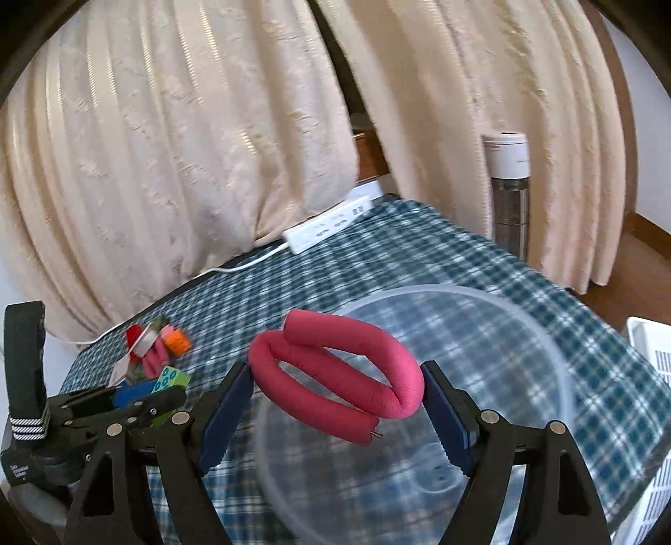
In this picture, how far from the camera is the green brick at (170,377)? Use a full sentence.
The camera is separated from the green brick at (170,377) by 183 mm.
In this picture, how far from the camera is the surface at (272,365)? Use a full sentence.
The camera is separated from the surface at (272,365) by 113 mm.
In this picture, how far from the camera is the bottle at (510,189)? Use a full sentence.
The camera is separated from the bottle at (510,189) by 454 mm.
In this picture, how far from the camera is the bent pink foam roller at (336,373)? Use a full sentence.
The camera is separated from the bent pink foam roller at (336,373) by 110 mm.
In this picture, how far from the camera is the surface at (146,178)? Use a full sentence.
The camera is separated from the surface at (146,178) by 419 mm.
In this picture, how far from the camera is the surface at (385,291)? Use a full sentence.
The camera is separated from the surface at (385,291) by 293 mm.
Which is further off, the surface at (316,409) or the surface at (245,81)? Use a full sentence.
Measured from the camera, the farther of the surface at (316,409) and the surface at (245,81) is the surface at (245,81).
What is the Euclidean distance between the bottle at (510,189) and the green brick at (170,377)? Use a full sentence.
The direct distance between the bottle at (510,189) and the green brick at (170,377) works out to 677 mm.
